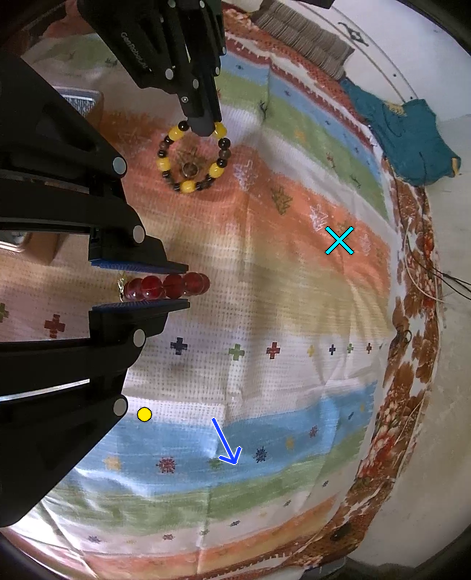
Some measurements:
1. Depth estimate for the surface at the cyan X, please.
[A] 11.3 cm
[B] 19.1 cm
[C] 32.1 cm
[C]
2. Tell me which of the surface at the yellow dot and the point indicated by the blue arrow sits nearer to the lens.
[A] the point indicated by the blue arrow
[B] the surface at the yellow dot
[B]
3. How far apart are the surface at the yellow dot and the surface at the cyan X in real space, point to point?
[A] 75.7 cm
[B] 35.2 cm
[B]
